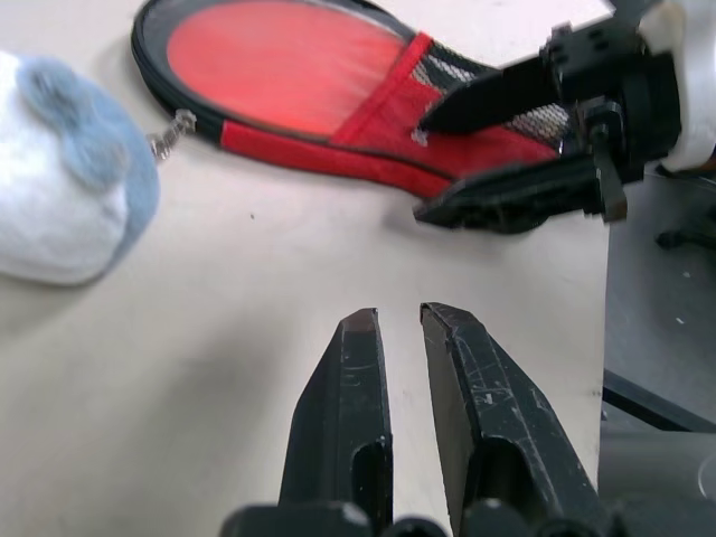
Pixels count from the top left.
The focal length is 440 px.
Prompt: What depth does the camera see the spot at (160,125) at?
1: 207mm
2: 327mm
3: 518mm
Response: 1

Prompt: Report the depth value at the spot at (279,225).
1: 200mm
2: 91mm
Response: 1

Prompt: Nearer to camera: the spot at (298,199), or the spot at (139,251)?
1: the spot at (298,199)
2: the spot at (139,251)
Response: 2

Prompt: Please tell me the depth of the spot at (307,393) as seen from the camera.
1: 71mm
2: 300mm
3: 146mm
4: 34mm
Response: 1

